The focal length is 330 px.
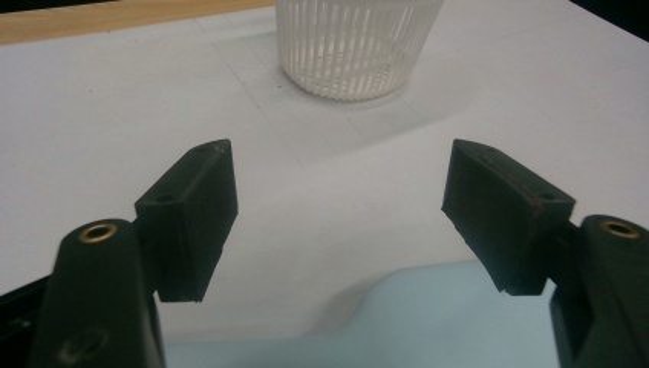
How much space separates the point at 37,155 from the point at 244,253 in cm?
14.9

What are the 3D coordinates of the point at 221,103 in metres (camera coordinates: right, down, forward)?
(-0.082, -0.064, 0.262)

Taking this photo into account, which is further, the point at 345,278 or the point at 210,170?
the point at 345,278

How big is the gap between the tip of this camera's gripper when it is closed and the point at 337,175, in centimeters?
12.6

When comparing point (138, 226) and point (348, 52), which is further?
point (348, 52)

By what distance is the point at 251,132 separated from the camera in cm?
24.8

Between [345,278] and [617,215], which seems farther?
[617,215]

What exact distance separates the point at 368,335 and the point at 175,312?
0.098 meters

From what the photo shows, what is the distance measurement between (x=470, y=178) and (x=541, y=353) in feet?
0.475

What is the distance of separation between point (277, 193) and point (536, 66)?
0.337 meters

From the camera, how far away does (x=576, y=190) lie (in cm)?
25.9

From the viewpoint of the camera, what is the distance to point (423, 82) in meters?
0.318

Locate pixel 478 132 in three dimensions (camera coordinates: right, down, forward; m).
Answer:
(0.132, -0.044, 0.285)

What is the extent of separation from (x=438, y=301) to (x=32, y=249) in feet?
0.729

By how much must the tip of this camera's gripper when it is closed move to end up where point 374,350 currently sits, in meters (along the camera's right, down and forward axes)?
(0.020, 0.086, 0.055)

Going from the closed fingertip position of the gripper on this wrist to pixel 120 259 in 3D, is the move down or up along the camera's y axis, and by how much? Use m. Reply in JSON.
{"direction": "down", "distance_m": 0.019}

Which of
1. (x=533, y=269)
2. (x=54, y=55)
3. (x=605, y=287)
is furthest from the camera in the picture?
(x=54, y=55)

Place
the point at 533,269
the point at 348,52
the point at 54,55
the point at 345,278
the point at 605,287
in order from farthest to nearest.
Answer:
the point at 54,55 > the point at 348,52 > the point at 345,278 > the point at 533,269 > the point at 605,287

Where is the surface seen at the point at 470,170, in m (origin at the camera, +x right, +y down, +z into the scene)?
(0.043, -0.004, 0.098)

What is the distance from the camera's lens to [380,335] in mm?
169

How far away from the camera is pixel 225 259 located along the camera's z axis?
7.33 inches

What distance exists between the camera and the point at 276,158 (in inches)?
9.26

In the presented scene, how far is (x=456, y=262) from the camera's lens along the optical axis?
20.5 cm

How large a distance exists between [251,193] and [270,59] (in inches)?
6.01

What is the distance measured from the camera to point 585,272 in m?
0.066

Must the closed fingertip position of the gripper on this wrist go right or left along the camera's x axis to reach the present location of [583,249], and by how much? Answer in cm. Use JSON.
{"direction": "right", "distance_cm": 4.9}

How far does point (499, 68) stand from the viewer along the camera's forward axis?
1.166 feet
